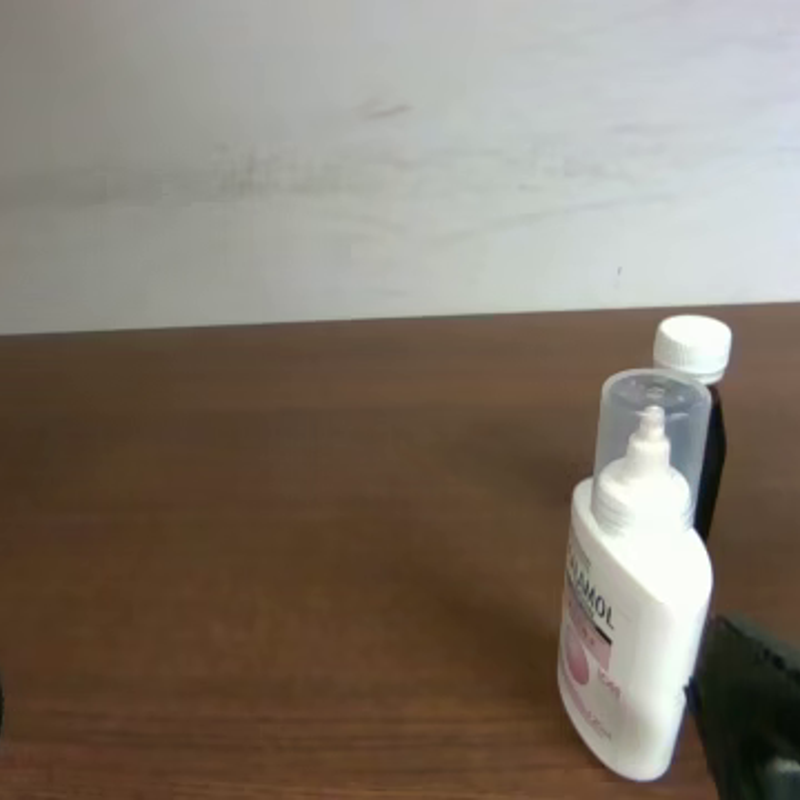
<question>Mirror this picture across its vertical midline: is the dark bottle at x=694, y=336 now left or right of centre? Format: JSON</question>
<answer>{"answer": "left"}</answer>
<question>Which direction of camera yaw, right or left, would bring the dark bottle at x=694, y=336 closer to the middle of the image? Format: JSON</question>
<answer>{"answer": "right"}</answer>
